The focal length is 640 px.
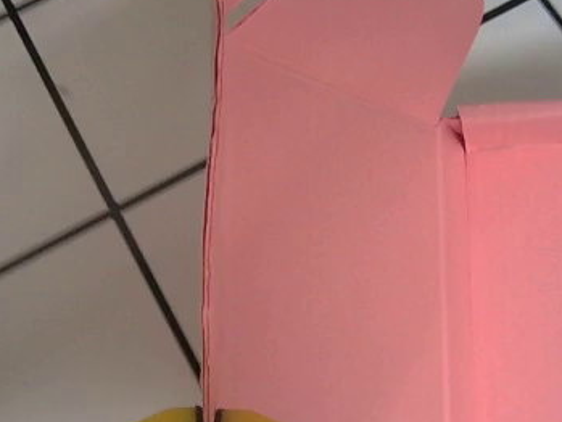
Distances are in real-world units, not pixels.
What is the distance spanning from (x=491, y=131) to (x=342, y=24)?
0.089 metres

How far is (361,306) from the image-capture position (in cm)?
16.1

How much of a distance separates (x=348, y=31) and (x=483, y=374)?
0.484ft

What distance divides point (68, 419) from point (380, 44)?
0.549 feet

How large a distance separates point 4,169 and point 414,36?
166 mm

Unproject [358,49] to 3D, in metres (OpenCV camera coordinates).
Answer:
(0.018, -0.039, 0.156)

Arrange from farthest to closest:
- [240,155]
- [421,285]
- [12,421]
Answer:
[12,421], [421,285], [240,155]

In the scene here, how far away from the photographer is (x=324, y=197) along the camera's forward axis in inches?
6.03

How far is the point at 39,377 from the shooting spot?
0.743 ft

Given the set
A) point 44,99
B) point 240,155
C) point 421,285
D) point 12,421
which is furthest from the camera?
point 44,99

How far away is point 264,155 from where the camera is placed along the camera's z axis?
136mm

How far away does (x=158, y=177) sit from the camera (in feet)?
0.816

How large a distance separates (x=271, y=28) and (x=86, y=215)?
0.137 metres

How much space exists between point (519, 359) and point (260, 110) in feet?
0.505

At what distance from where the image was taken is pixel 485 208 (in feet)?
0.779

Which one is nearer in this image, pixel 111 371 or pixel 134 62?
pixel 111 371

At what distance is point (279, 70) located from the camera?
0.140 m

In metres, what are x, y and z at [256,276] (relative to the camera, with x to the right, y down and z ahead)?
(-0.005, 0.013, 0.132)

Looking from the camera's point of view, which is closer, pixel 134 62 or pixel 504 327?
pixel 504 327

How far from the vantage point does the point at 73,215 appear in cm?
24.2

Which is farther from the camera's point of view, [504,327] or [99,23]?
[99,23]

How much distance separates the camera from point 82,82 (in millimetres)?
255

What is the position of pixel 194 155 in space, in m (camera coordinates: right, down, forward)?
(-0.035, -0.022, 0.252)
